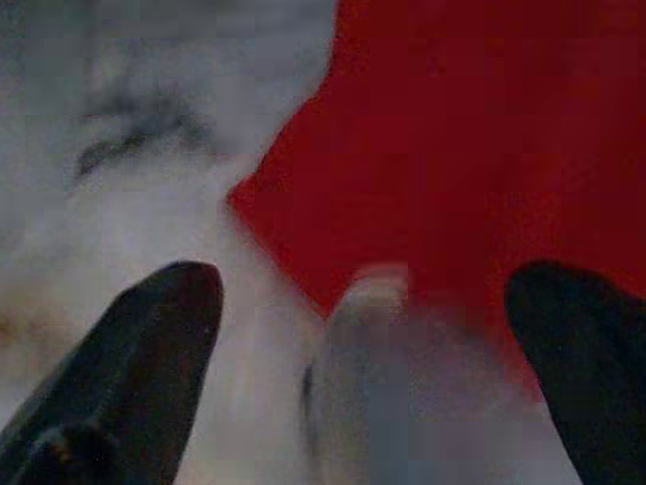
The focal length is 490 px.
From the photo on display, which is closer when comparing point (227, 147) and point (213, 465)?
point (213, 465)

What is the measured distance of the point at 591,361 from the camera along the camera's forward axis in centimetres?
7.2

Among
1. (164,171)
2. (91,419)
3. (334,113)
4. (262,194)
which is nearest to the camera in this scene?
(91,419)

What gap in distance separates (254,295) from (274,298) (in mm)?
23

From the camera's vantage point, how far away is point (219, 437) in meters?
0.51

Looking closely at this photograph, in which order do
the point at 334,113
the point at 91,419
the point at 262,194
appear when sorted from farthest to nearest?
the point at 262,194
the point at 334,113
the point at 91,419

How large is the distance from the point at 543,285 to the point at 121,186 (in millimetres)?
557

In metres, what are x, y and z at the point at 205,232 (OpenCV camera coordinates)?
(-0.134, -0.011, 0.553)

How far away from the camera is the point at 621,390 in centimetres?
6.5

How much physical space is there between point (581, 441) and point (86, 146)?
61.9cm

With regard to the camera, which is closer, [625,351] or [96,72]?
[625,351]

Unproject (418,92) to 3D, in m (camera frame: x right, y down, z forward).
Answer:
(0.060, -0.095, 0.305)

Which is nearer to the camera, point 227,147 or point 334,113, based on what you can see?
point 334,113

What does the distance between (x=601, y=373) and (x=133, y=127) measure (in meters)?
0.60

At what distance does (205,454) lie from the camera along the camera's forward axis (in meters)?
0.50

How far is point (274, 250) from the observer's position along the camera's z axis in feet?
1.78

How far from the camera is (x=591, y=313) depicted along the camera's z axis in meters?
0.07

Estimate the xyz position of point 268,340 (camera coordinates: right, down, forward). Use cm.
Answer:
(-5.9, 10.7, 52.5)

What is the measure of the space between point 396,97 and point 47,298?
1.469 ft

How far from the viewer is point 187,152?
57.3cm

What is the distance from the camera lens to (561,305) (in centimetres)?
8.1

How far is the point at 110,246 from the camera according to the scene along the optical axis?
551 millimetres
